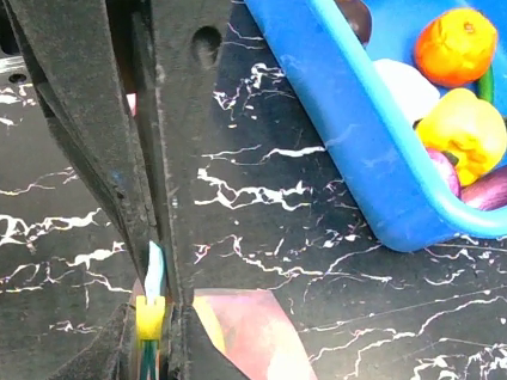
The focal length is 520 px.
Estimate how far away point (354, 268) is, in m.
0.441
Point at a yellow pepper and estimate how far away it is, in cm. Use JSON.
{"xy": [462, 129], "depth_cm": 42.3}
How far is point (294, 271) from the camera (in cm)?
43.4
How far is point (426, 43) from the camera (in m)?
0.496
